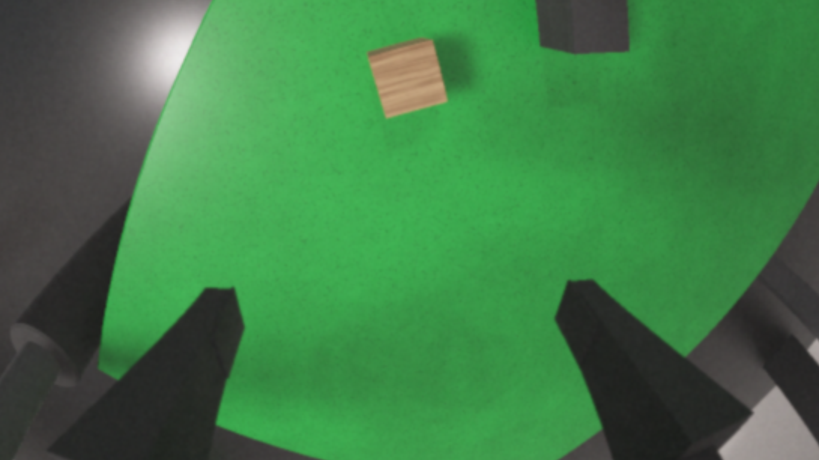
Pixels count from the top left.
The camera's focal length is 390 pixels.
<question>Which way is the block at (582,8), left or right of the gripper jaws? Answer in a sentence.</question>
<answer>Relative to the end effector, the block at (582,8) falls on the right.</answer>
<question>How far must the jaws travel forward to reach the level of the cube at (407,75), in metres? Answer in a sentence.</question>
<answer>Along the tool axis, the cube at (407,75) sits beyond the tool tip by 0.103 metres.</answer>
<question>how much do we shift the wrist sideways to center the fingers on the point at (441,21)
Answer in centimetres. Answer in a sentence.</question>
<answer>Seen from the wrist camera, the point at (441,21) is offset from the fingertips by 2.9 centimetres to the right.</answer>
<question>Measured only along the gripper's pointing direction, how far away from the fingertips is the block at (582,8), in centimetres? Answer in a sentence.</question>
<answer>Counting only the direction the gripper points, the block at (582,8) is ahead of the jaw tips by 9.6 centimetres.</answer>
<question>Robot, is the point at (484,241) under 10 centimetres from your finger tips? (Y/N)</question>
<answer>N</answer>
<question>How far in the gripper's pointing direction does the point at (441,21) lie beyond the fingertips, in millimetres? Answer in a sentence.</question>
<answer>In the pointing direction, the distance still to close between the jaws and the point at (441,21) is 133 millimetres.</answer>
